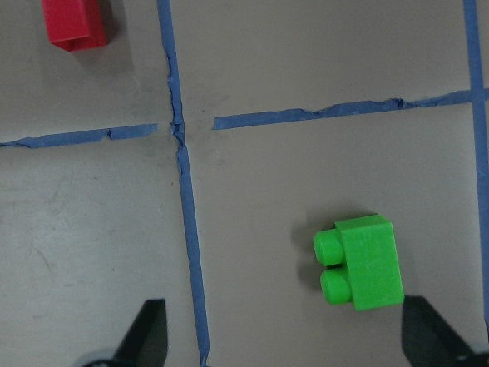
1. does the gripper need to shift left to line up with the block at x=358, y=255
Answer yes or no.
no
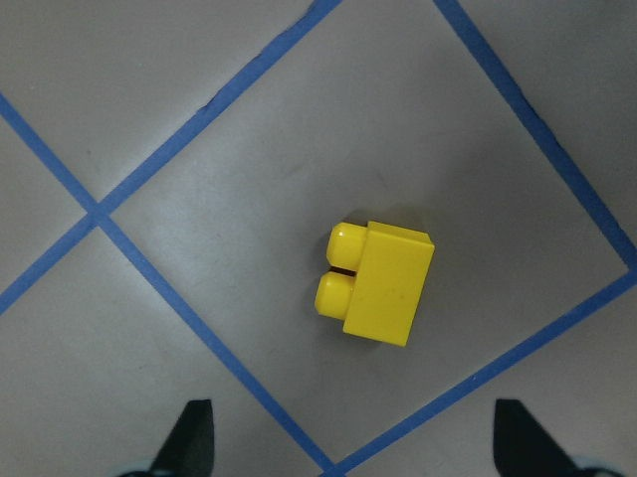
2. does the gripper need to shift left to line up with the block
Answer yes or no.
no
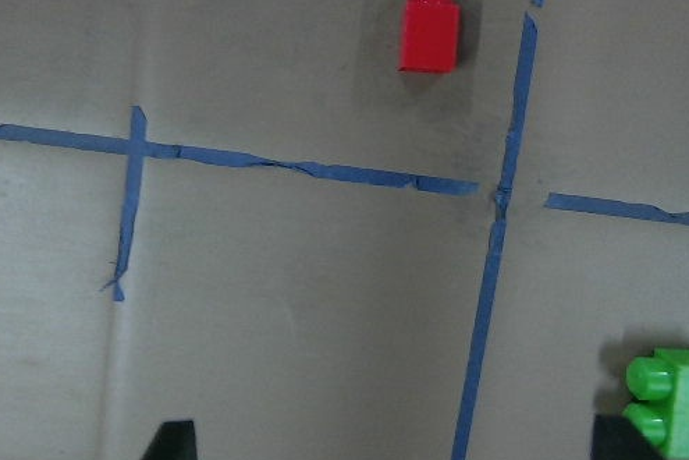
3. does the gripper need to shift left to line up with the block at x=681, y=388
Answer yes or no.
no
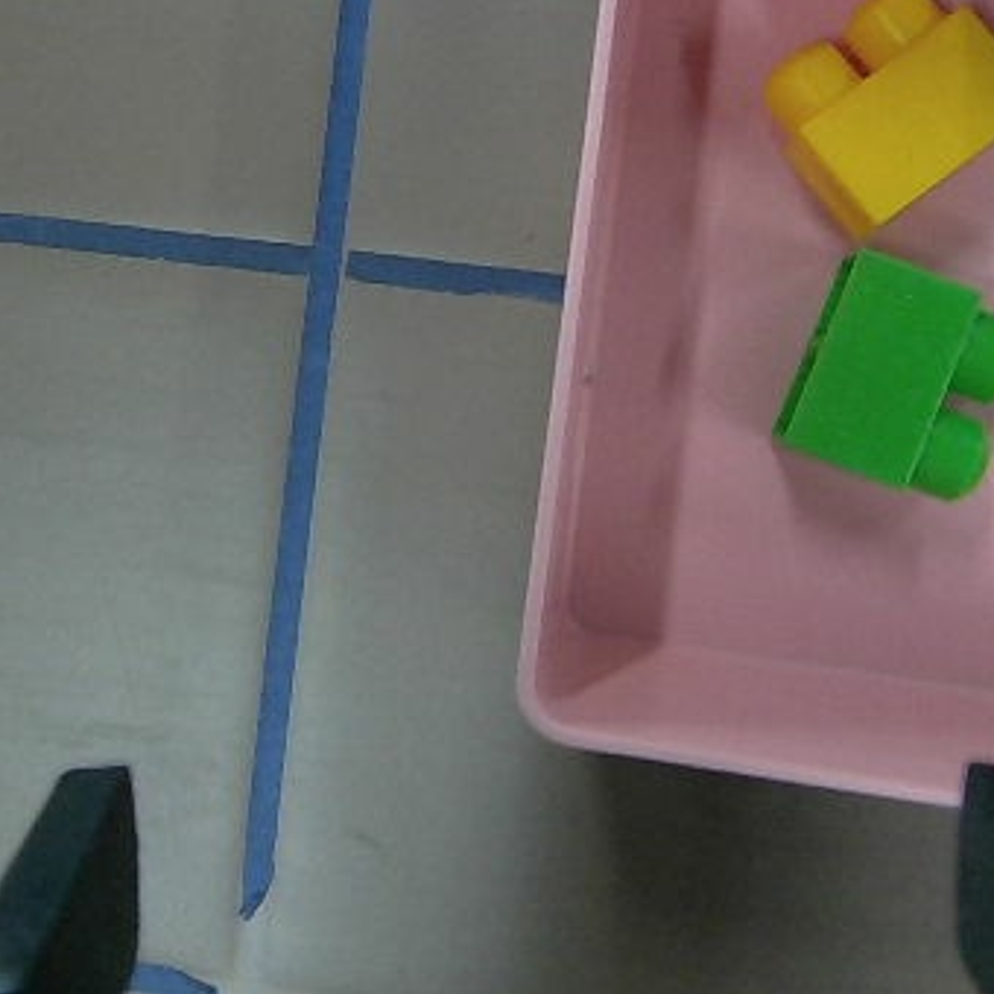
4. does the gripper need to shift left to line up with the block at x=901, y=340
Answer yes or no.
no
